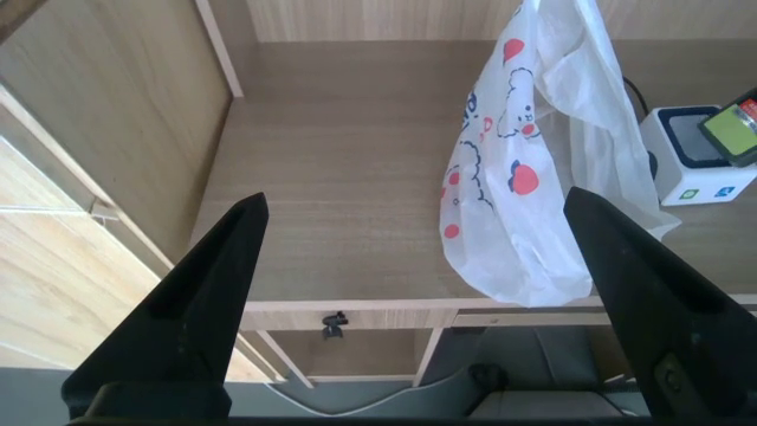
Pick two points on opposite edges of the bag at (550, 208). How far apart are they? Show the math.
Real span ≈ 25.5 cm
Edge pixels: (492, 55), (584, 296)
Span in the image = √((584 - 492)² + (296 - 55)²) = 258 px
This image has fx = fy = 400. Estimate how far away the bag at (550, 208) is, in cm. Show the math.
Depth = focal length × real span / span in the image = 400 × 25.5 / 258 = 39.5 cm
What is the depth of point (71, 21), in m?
0.316
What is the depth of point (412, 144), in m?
0.549
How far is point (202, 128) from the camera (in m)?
0.530
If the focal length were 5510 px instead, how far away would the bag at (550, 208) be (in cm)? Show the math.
Depth = focal length × real span / span in the image = 5510 × 25.5 / 258 = 544.6 cm
